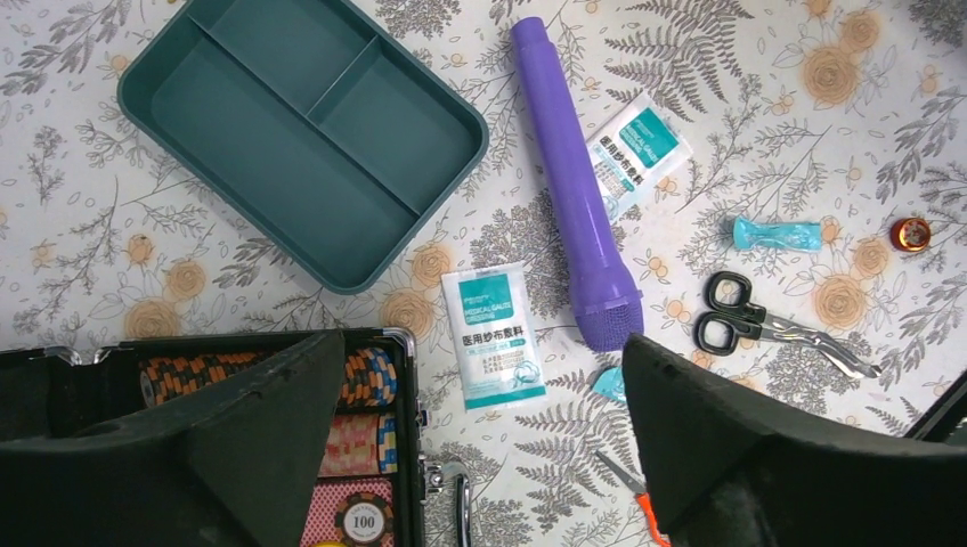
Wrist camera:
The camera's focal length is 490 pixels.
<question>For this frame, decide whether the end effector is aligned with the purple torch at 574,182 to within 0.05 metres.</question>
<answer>no</answer>
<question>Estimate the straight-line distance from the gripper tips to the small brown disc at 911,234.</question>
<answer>0.389 metres</answer>
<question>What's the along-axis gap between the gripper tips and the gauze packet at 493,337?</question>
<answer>0.114 metres</answer>
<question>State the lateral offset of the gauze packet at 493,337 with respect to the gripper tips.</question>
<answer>right by 0.007 metres</answer>
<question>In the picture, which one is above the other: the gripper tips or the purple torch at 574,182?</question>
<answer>the purple torch at 574,182</answer>
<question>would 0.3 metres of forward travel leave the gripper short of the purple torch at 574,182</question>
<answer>no</answer>
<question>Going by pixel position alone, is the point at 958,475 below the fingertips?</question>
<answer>yes</answer>
